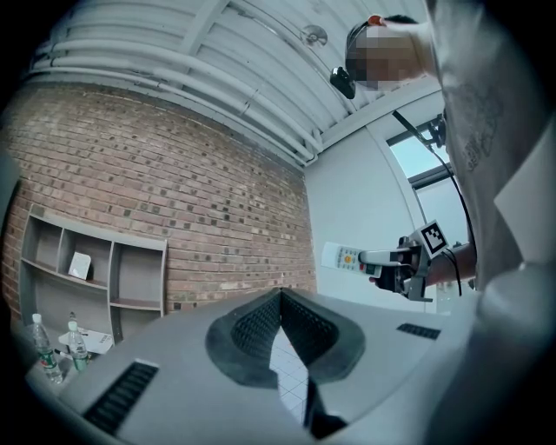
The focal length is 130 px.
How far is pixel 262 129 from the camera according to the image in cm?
128.3

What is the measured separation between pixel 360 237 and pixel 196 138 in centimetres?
176.1

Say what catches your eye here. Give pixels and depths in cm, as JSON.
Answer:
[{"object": "remote", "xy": [340, 258], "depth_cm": 25.7}]

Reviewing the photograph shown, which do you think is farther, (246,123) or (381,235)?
(246,123)

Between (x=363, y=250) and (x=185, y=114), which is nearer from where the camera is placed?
(x=363, y=250)

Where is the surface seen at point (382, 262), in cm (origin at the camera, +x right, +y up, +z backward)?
(19.7, -7.5, -20.6)

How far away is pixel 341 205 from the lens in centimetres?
141.1

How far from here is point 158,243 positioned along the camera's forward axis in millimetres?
531

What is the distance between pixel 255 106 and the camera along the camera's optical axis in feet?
3.623

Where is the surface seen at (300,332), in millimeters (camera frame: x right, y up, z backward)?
(15, -79, -77)

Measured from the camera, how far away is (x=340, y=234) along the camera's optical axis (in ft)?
4.463

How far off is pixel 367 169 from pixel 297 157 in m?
0.848

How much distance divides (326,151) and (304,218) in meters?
1.066

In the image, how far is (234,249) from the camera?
0.891m

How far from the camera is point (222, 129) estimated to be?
111.0cm

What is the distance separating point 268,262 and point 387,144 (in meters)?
1.729

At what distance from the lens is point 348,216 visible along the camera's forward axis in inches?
52.25

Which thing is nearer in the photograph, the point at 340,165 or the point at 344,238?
the point at 344,238
